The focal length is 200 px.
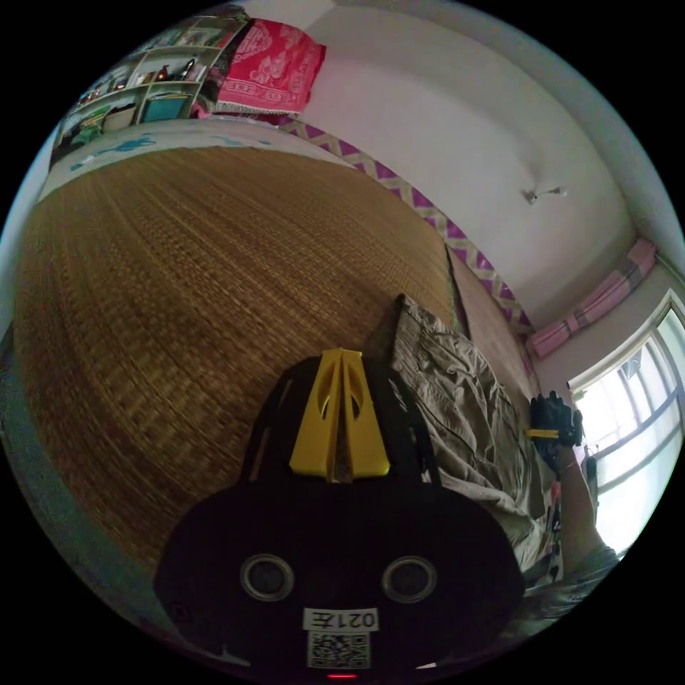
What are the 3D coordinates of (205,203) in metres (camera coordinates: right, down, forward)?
(-0.228, -0.233, 0.222)

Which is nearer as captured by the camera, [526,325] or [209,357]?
[209,357]

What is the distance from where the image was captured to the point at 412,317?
33.3 centimetres

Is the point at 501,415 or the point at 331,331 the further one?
the point at 501,415

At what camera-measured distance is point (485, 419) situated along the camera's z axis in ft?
1.07

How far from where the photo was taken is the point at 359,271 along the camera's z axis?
0.35 m

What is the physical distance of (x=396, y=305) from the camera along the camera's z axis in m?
0.36

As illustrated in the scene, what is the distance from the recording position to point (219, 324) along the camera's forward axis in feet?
0.55

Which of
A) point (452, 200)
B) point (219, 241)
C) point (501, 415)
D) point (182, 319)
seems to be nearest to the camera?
point (182, 319)

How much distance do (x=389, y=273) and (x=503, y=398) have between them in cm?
47.7

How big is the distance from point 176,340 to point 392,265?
0.45m

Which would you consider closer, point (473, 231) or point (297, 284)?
point (297, 284)

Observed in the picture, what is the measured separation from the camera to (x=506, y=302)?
1590 mm

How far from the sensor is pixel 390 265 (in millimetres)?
449

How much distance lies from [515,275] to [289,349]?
2.16 m

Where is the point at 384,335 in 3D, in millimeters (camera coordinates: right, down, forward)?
(57, -17, 296)

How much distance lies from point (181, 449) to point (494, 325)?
1271 mm

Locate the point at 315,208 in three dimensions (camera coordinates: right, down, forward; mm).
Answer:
(-74, -321, 396)

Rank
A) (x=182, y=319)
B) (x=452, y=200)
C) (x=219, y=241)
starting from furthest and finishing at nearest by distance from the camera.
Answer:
(x=452, y=200), (x=219, y=241), (x=182, y=319)

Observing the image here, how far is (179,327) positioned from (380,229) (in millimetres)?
606

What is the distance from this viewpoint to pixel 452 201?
1235mm

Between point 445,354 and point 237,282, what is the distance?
34.2cm

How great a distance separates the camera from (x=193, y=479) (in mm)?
99
